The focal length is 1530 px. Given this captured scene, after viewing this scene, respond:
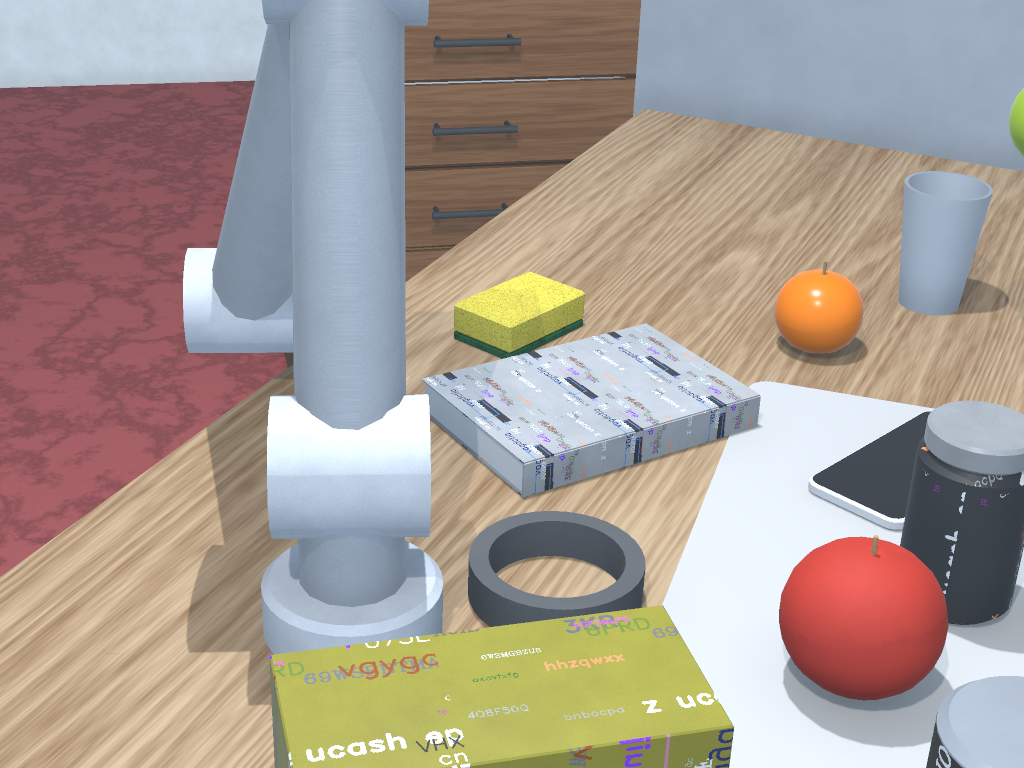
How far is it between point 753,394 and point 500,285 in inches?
9.22

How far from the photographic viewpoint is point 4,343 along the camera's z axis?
8.640 ft

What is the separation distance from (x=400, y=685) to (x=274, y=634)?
17.8 cm

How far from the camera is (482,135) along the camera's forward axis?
2.314m

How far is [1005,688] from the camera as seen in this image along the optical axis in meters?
0.618

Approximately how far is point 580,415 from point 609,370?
0.070 m

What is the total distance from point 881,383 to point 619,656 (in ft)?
1.706

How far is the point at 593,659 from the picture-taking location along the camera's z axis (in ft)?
2.122

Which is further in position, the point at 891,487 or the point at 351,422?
the point at 891,487

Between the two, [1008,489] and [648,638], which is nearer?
[648,638]

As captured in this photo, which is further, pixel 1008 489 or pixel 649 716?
pixel 1008 489

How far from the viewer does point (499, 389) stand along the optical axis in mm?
1022

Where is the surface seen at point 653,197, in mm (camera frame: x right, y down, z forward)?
(132, -174, 1435)

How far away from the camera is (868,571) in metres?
0.751

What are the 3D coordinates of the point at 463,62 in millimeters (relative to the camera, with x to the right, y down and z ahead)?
(-71, -473, 2256)

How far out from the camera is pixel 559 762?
0.597m

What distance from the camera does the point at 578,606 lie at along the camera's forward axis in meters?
0.807
